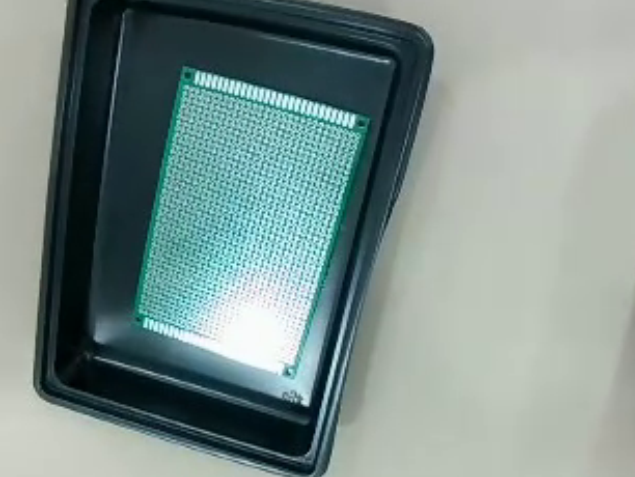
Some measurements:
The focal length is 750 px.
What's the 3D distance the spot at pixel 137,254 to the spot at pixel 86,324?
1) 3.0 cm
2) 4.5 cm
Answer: 2
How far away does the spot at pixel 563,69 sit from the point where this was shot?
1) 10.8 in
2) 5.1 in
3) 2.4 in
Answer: 1
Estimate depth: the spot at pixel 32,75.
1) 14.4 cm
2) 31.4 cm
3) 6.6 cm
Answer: 2
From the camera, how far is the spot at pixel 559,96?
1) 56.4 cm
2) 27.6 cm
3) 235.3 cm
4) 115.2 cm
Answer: 2
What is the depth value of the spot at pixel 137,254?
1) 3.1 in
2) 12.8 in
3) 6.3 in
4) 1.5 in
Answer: 2
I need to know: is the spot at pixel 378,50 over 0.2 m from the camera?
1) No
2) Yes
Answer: 2
